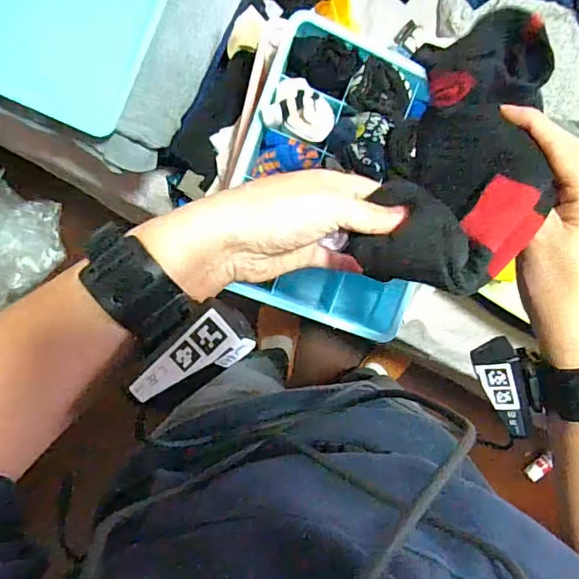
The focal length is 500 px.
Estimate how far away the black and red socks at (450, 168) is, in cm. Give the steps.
Opposite edges: (529, 11), (430, 286)
Physical size ≈ 17.4 cm
Size in pixels = √((529 - 430)² + (286 - 11)²) = 292 px
Depth = focal length × physical size / size in pixels = 500 × 17.4 / 292 = 29.8 cm
